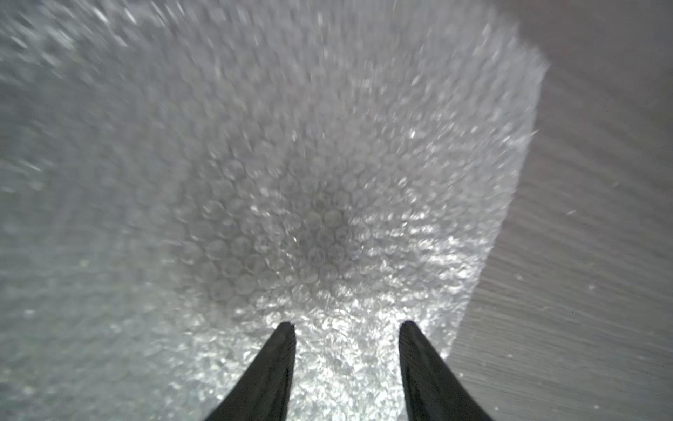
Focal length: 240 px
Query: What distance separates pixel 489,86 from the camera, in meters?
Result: Somewhere near 0.138 meters.
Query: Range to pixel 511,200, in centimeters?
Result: 14.9 centimeters from the camera.
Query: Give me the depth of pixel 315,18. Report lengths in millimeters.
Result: Close to 110 millimeters.
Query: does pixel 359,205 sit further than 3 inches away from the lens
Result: Yep
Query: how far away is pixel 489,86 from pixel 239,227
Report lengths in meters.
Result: The distance is about 0.159 meters.
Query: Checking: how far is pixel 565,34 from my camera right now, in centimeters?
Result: The camera is 15.4 centimeters from pixel 565,34.
